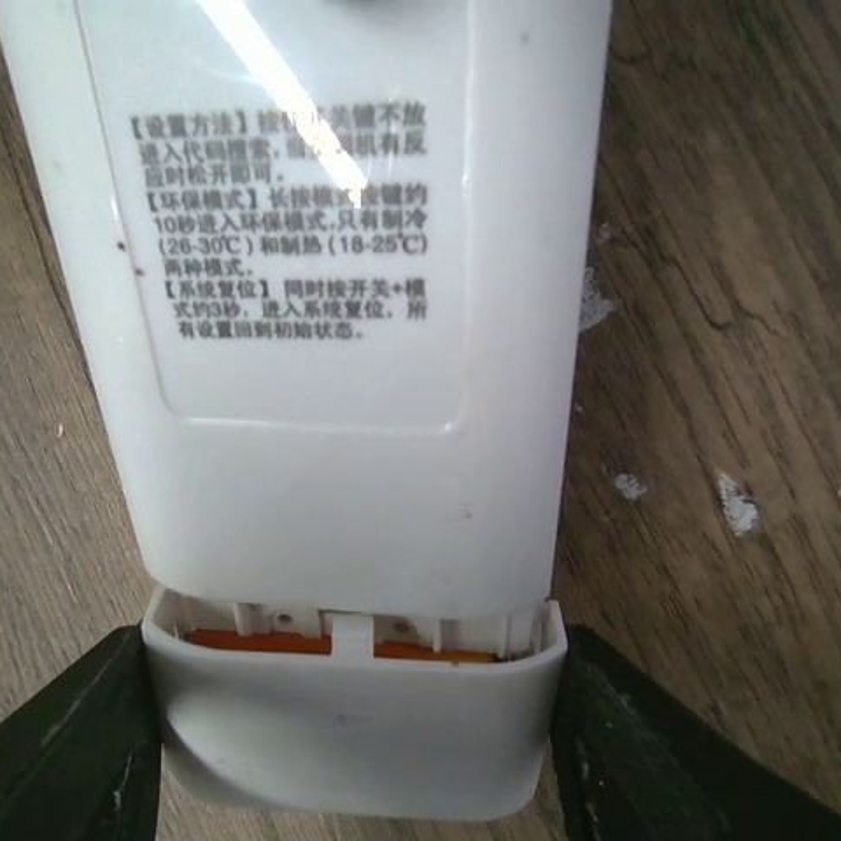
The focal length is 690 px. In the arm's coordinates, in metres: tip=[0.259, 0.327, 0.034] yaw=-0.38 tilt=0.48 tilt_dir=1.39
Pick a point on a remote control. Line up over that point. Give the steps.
Remote control: pixel (339, 230)
Spot straight below the gripper: (382, 667)
Error right in the image ≈ 0.000 m
Error up in the image ≈ 0.049 m
Image right, in the arm's axes = (cos(yaw), sin(yaw)) = (cos(-0.38), sin(-0.38)) = (0.929, -0.371)
Image up, in the arm's axes = (-sin(yaw), cos(yaw)) = (0.371, 0.929)
Move = error right * image right + error up * image up = 0.000 * (0.929, -0.371) + 0.049 * (0.371, 0.929) = (0.018, 0.046) m
Goal = tip + move = (0.259, 0.327) + (0.018, 0.046) = (0.277, 0.373) m
Length of the move = sqrt(0.018^2 + 0.046^2) = 0.049 m
Lined up already (within 0.02 m)? 0.049 >= 0.02, so no
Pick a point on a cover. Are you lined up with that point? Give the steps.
Cover: pixel (349, 717)
Spot straight below the gripper: (382, 667)
Error right in the image ≈ -0.003 m
Error up in the image ≈ -0.002 m
Image right, in the arm's axes = (cos(yaw), sin(yaw)) = (cos(-0.38), sin(-0.38)) = (0.929, -0.371)
Image up, in the arm's axes = (-sin(yaw), cos(yaw)) = (0.371, 0.929)
Move = error right * image right + error up * image up = -0.003 * (0.929, -0.371) + (-0.002) * (0.371, 0.929) = (-0.004, -0.001) m
Goal = tip + move = (0.259, 0.327) + (-0.004, -0.001) = (0.255, 0.326) m
Length of the move = sqrt((-0.004)^2 + (-0.001)^2) = 0.004 m
Lined up (within 0.02 m)? 0.004 < 0.02, so yes
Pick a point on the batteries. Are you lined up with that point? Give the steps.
Batteries: pixel (279, 647)
Spot straight below the gripper: (382, 667)
Error right in the image ≈ -0.012 m
Error up in the image ≈ 0.006 m
Image right, in the arm's axes = (cos(yaw), sin(yaw)) = (cos(-0.38), sin(-0.38)) = (0.929, -0.371)
Image up, in the arm's axes = (-sin(yaw), cos(yaw)) = (0.371, 0.929)
Move = error right * image right + error up * image up = -0.012 * (0.929, -0.371) + 0.006 * (0.371, 0.929) = (-0.009, 0.010) m
Goal = tip + move = (0.259, 0.327) + (-0.009, 0.010) = (0.250, 0.337) m
Length of the move = sqrt((-0.009)^2 + 0.010^2) = 0.013 m
Lined up (within 0.02 m)? 0.013 < 0.02, so yes
